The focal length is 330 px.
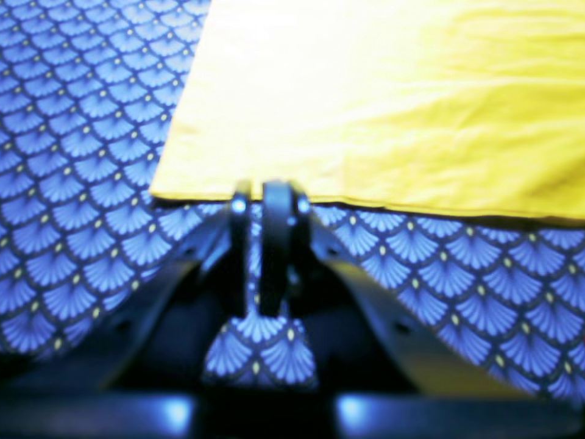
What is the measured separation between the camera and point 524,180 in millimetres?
248

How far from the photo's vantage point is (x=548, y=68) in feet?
0.986

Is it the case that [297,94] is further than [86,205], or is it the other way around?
[297,94]

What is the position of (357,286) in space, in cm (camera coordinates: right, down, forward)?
(1.4, 1.5, 7.4)

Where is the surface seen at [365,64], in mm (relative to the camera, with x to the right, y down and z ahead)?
(63, -136, 297)

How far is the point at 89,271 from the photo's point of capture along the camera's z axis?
0.204 meters

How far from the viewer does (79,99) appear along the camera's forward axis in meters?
0.268

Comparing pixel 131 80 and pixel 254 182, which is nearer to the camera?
pixel 254 182

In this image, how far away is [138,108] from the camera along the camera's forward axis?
0.885 feet

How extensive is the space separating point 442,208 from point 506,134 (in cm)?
8.7

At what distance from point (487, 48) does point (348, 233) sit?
0.227 m

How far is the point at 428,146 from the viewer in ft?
0.852

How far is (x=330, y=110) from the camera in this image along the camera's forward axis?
0.271 m

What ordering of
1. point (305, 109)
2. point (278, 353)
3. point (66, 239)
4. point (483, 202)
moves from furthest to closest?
point (305, 109)
point (483, 202)
point (66, 239)
point (278, 353)

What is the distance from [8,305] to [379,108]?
0.976 feet

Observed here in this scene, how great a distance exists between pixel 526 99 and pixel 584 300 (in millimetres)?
161

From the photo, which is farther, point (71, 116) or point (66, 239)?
point (71, 116)

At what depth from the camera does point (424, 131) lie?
0.266 meters

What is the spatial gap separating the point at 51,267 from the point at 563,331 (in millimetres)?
319

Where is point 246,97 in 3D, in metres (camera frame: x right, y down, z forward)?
(-0.039, -0.101, 0.275)

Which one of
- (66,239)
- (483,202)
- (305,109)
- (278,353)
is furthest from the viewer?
(305,109)

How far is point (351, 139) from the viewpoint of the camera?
0.258 meters

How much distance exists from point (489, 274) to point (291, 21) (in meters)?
0.276
